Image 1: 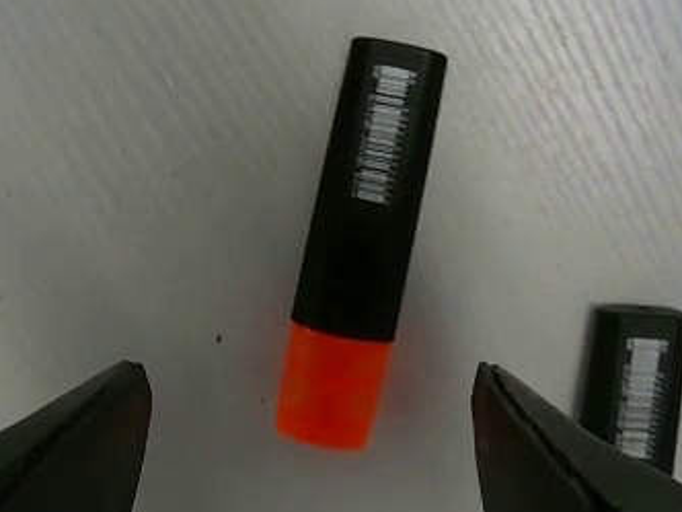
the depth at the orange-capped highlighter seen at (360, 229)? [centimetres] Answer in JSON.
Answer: {"result_cm": 20.0}
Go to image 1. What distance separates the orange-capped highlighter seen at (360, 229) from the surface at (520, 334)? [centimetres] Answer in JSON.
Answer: {"result_cm": 5.5}
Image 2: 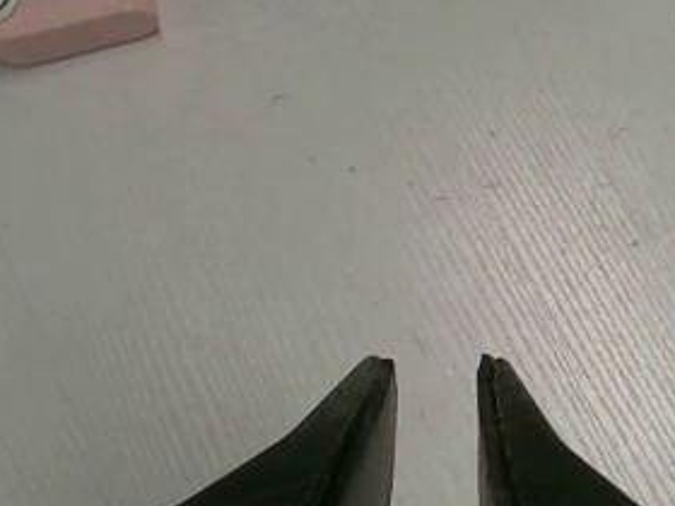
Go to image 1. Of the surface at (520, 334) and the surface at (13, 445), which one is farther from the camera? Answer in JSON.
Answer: {"result": "surface at (520, 334)"}
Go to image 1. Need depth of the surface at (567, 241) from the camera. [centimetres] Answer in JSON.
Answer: {"result_cm": 21.1}
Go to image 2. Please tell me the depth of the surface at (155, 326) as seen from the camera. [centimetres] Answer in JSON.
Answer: {"result_cm": 33.7}
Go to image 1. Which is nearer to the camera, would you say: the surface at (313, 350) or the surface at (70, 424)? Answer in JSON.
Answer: {"result": "surface at (70, 424)"}
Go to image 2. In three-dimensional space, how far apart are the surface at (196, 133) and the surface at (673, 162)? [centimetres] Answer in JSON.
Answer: {"result_cm": 17.3}
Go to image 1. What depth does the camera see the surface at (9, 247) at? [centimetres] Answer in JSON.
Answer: {"result_cm": 22.3}
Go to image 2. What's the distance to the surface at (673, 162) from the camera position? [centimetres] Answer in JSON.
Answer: {"result_cm": 33.0}
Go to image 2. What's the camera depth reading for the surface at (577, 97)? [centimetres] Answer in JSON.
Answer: {"result_cm": 33.9}
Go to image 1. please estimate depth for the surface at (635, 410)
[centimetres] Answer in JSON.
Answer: {"result_cm": 20.7}
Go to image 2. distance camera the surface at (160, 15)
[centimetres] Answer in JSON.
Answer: {"result_cm": 36.4}
